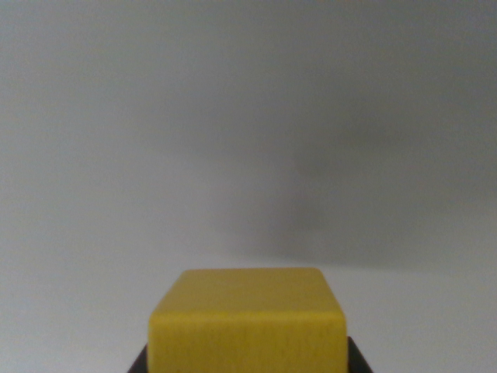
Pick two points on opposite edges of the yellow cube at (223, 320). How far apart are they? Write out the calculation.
True size ≈ 4.3 cm
Edges: (149, 320), (345, 320)
Apparent size = 345 - 149 = 196 px
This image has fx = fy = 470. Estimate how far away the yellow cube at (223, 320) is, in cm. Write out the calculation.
Depth = focal length · true size / apparent size = 470 · 4.3 / 196 = 10.3 cm
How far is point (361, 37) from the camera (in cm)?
20.5
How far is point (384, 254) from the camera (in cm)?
21.2
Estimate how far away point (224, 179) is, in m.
0.213
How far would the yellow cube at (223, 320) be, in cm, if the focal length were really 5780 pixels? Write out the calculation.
Depth = focal length · true size / apparent size = 5780 · 4.3 / 196 = 126.8 cm
